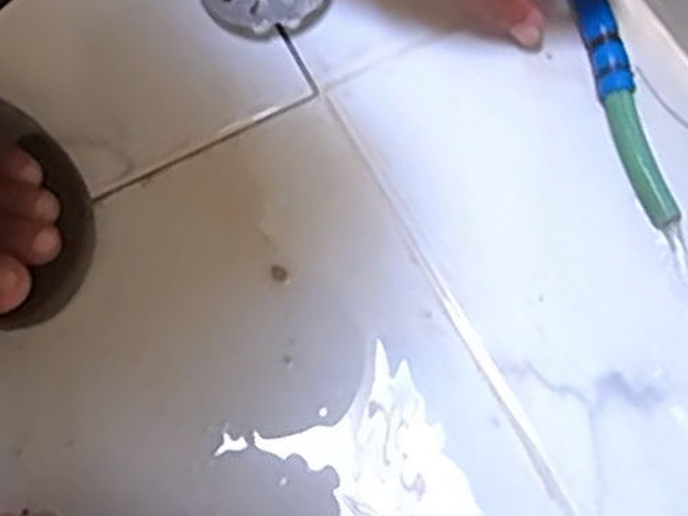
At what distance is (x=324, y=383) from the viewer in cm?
44.4

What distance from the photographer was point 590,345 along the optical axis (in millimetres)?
444

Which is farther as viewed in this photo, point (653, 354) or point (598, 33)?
point (598, 33)

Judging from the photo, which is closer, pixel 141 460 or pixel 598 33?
pixel 141 460

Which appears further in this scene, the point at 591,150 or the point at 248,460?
the point at 591,150

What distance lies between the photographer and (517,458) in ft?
1.41

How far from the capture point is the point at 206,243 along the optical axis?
0.47 metres

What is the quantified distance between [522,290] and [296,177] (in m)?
0.13

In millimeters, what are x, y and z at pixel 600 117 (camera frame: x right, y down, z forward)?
(134, -74, 483)

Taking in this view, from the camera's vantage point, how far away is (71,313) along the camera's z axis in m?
0.46

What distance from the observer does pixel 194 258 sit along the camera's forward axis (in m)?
0.47

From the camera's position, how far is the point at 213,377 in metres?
0.45

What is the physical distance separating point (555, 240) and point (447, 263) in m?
0.06

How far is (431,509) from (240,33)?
0.865 ft

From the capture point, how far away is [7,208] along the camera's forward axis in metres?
0.45

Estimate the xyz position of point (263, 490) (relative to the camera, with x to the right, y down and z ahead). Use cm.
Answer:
(-3.6, 10.7, 43.1)

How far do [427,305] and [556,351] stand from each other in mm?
66

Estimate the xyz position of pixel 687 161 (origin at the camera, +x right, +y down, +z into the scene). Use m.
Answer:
(0.178, -0.050, 0.473)

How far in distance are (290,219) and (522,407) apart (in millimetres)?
146

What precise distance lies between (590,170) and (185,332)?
8.62 inches

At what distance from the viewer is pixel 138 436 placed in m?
0.44
